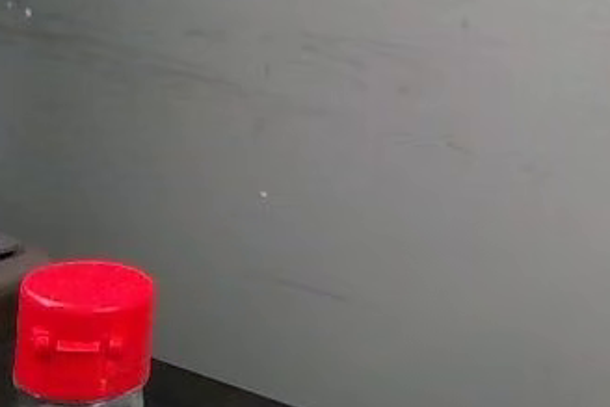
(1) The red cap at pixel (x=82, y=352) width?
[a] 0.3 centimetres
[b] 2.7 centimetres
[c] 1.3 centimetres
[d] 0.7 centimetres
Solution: b
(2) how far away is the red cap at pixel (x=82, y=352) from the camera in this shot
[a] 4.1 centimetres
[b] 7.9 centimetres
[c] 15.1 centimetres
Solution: c
